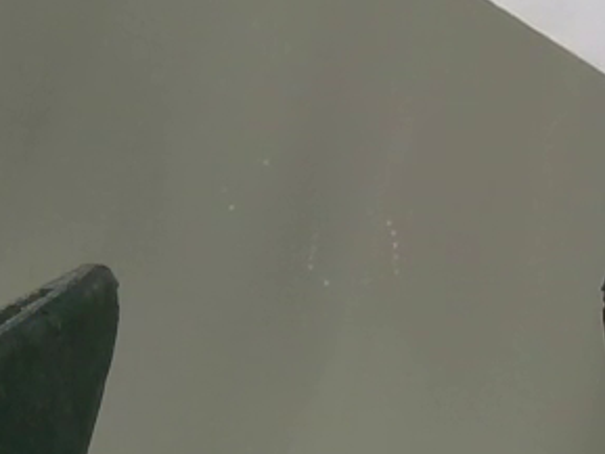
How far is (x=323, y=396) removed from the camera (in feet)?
1.35

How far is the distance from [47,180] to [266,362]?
13.1cm

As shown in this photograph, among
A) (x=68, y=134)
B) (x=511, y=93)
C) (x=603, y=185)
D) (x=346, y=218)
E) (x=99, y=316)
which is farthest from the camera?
(x=603, y=185)

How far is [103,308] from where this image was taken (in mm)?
146

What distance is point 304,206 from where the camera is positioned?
1.348 ft

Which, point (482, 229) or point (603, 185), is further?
point (603, 185)

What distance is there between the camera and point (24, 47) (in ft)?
1.15

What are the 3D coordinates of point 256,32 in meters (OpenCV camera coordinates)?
(-0.022, -0.096, 0.401)

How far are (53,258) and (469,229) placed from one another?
0.738 feet

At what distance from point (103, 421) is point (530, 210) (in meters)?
0.27

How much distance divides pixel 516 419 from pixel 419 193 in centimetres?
14.4

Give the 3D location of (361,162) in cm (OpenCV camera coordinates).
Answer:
(3.1, -3.4, 42.7)

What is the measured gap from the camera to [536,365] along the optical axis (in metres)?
0.48

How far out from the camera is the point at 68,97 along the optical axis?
0.36 metres

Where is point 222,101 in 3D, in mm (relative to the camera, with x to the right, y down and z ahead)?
(-37, -60, 392)

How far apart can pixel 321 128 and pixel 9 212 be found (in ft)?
0.50

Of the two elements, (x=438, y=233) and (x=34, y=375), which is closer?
(x=34, y=375)

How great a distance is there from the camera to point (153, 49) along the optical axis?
0.38 metres

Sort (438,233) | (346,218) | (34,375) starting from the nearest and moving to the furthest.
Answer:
1. (34,375)
2. (346,218)
3. (438,233)

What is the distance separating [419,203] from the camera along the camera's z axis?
444mm

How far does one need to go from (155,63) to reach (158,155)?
42mm

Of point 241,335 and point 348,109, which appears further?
point 348,109

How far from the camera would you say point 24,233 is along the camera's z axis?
0.35 metres
